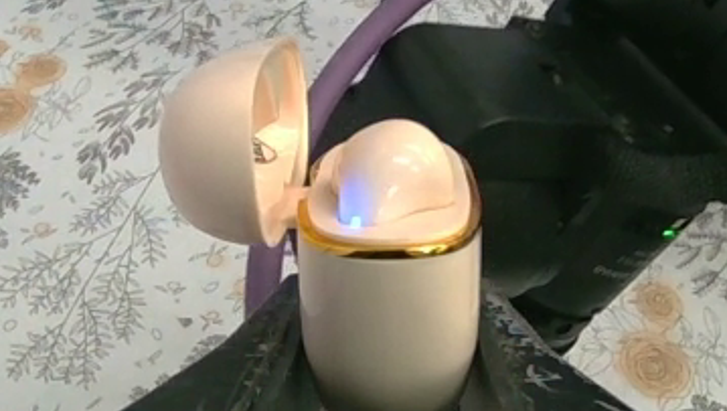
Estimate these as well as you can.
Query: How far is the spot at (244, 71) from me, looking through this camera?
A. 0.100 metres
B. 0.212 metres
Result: A. 0.100 metres
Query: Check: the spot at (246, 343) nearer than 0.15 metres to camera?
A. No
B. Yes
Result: B. Yes
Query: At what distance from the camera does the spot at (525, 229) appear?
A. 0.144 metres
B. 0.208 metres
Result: B. 0.208 metres
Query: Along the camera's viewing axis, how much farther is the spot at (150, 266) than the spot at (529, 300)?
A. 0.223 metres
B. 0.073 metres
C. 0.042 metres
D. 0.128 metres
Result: A. 0.223 metres
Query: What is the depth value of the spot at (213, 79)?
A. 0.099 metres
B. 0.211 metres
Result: A. 0.099 metres
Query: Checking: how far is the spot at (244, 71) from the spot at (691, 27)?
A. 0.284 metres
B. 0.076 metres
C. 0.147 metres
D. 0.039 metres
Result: C. 0.147 metres
